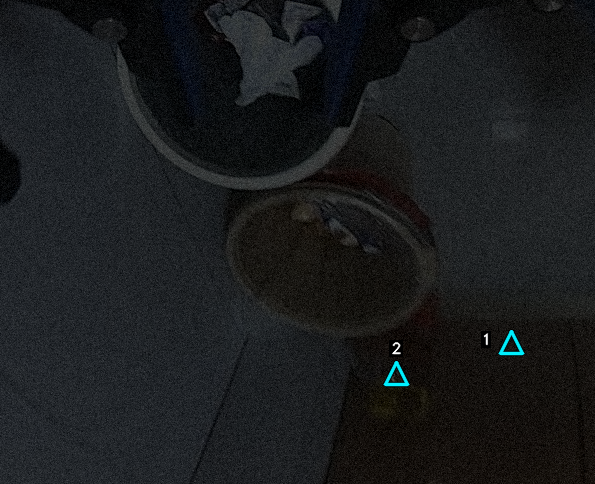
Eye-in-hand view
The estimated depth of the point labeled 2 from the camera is 71.6 centimetres.
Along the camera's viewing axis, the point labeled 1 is 81.6 centimetres out.
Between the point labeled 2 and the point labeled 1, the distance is 28.3 centimetres.
